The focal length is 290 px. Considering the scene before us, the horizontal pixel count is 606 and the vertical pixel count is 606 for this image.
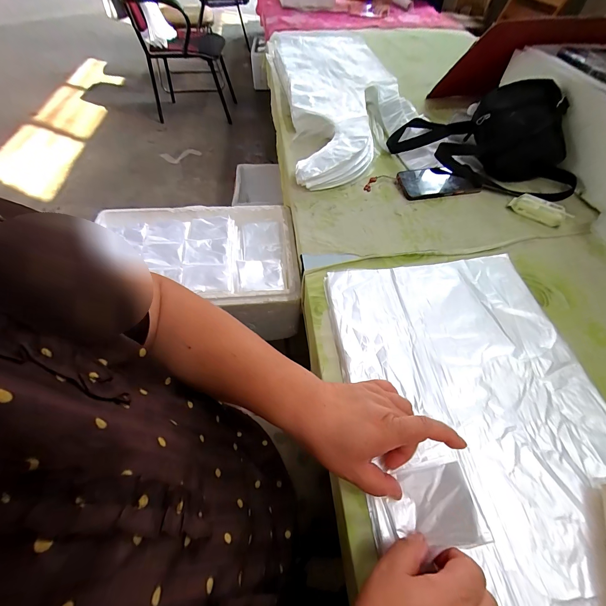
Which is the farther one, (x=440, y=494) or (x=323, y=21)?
(x=323, y=21)

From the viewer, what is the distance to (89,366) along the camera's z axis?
0.647 ft

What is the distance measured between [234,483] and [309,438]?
9.1 cm

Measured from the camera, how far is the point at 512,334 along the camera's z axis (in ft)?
1.325

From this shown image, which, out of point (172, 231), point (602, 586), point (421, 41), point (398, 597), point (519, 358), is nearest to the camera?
point (398, 597)

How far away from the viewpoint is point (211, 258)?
56.0cm

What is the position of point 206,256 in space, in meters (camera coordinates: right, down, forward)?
(-0.187, -0.091, 0.562)

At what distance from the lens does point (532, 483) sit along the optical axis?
30.4cm

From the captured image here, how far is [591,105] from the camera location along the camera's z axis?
21.86 inches

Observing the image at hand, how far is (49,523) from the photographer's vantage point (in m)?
0.140

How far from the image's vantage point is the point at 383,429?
0.272 metres

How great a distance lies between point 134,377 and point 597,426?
1.623ft

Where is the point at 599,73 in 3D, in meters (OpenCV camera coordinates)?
(0.549, -0.425, 0.537)

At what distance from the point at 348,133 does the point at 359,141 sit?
0.149 ft

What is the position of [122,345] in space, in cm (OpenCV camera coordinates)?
(-14.1, 3.3, 22.7)

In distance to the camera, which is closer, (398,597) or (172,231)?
(398,597)

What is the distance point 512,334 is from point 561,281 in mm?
150

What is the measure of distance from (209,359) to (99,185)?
2.040m

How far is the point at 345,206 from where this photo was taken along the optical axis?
1.889 feet

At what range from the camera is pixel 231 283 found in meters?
0.528

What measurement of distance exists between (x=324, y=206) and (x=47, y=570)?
57.2 centimetres

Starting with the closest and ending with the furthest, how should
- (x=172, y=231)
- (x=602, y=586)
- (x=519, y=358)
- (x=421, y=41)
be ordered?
1. (x=602, y=586)
2. (x=519, y=358)
3. (x=172, y=231)
4. (x=421, y=41)

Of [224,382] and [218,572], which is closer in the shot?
[218,572]
